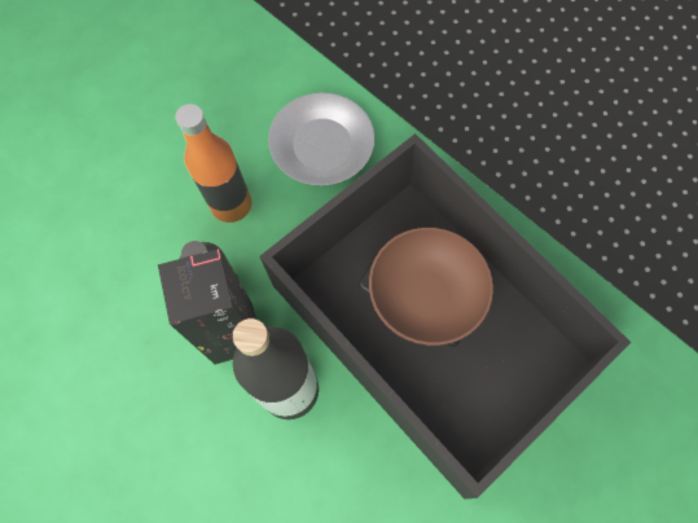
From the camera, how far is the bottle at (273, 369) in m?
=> 0.675 metres.
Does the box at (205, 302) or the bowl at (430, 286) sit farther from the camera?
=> The bowl.
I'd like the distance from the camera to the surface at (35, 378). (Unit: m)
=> 0.913 metres.
